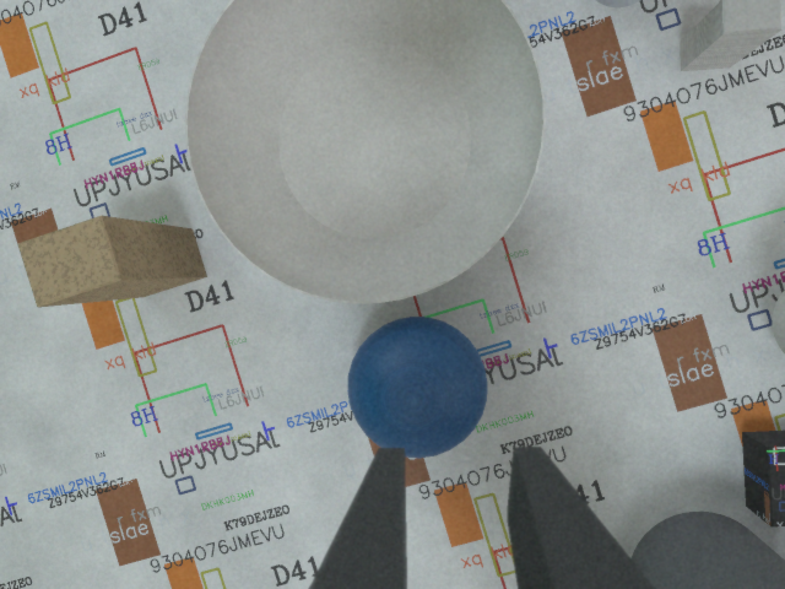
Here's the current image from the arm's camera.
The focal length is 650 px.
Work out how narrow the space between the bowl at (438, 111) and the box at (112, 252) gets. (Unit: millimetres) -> 28mm.
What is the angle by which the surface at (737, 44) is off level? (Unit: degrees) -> 90 deg.
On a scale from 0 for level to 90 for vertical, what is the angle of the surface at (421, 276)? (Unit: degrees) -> 61 deg.
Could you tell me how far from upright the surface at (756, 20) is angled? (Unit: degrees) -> 90 deg.
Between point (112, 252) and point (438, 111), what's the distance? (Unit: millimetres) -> 170mm.
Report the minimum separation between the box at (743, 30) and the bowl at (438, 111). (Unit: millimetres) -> 76mm.
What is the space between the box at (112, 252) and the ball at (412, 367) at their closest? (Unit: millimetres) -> 94mm.
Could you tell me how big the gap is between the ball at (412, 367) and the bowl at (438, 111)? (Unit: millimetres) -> 12mm.
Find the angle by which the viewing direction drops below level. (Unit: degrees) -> 84 deg.
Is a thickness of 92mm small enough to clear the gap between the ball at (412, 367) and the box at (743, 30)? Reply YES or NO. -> YES.
